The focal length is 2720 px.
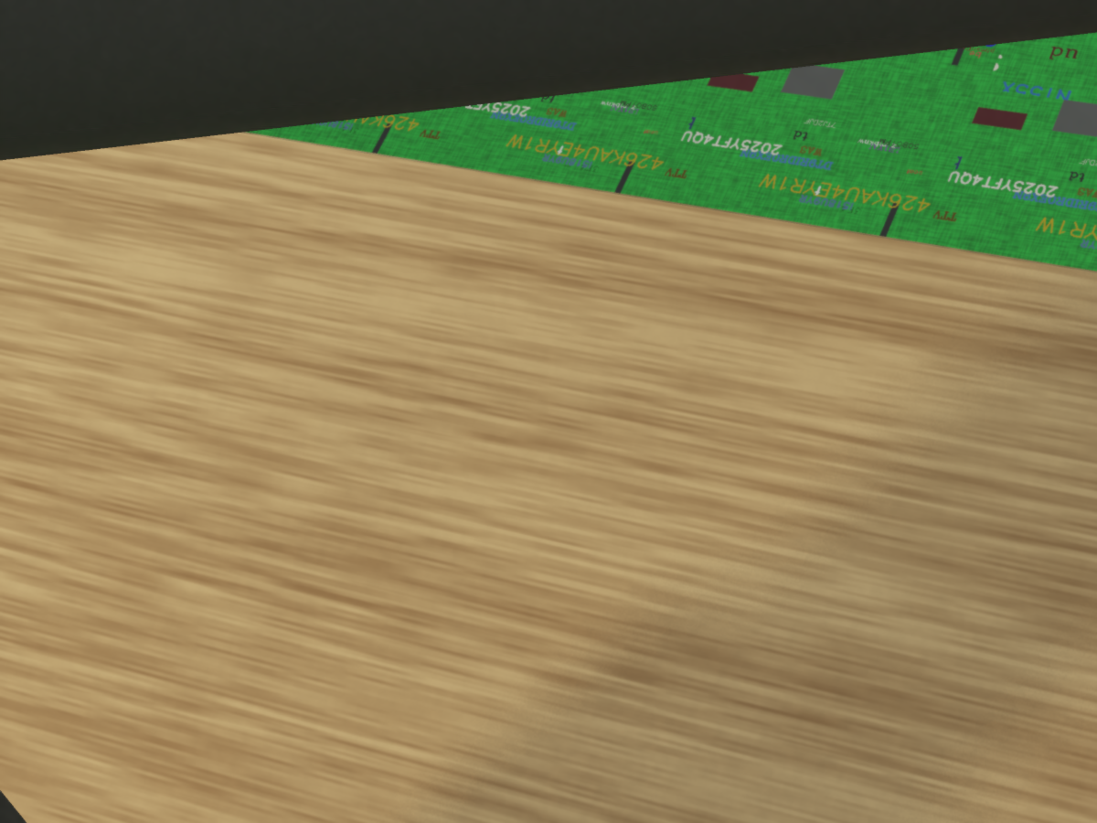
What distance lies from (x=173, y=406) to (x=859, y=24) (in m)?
0.52

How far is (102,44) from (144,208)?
1.920ft

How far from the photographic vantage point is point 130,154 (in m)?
0.91

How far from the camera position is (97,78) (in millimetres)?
323

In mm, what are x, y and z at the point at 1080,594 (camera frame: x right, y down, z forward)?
(141, 49, 721)

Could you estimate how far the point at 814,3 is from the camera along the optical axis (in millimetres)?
350

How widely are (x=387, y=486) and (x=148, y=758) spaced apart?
0.11 m

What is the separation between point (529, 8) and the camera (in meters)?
0.33

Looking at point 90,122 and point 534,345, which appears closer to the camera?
point 90,122

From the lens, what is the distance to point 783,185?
1891mm

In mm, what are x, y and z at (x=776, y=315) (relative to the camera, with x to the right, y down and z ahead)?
(67, -28, 801)

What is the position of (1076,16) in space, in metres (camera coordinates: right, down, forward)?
(0.072, -0.054, 0.371)

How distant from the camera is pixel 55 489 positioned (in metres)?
0.84

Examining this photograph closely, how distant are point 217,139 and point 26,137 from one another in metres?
0.58

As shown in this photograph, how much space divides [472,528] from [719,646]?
8.8cm

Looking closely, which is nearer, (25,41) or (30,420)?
(25,41)

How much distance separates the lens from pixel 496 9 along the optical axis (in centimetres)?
33.2

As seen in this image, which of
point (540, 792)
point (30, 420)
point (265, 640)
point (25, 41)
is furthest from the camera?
point (30, 420)

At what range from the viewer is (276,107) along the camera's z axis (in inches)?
13.33

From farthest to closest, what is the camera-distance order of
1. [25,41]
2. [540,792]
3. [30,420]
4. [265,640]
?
1. [30,420]
2. [265,640]
3. [540,792]
4. [25,41]

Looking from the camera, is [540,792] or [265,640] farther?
[265,640]

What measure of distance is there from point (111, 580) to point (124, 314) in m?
0.10

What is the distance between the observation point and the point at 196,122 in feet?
1.11
